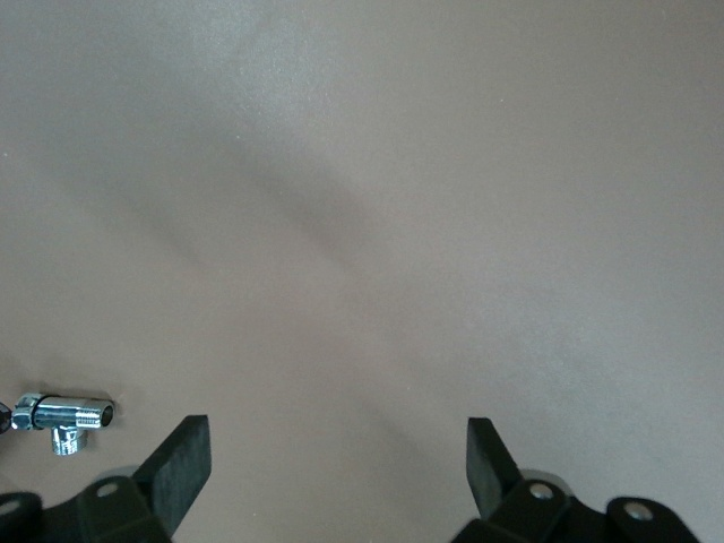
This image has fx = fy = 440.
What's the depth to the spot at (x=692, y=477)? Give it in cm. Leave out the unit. 30.0
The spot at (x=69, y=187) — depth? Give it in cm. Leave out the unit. 28.2
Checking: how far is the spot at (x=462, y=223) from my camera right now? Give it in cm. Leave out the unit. 27.6
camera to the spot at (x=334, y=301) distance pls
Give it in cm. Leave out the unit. 28.8
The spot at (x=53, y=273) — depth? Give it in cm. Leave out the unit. 29.3
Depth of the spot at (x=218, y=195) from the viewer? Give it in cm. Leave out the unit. 27.9
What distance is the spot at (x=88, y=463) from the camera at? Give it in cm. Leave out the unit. 31.8
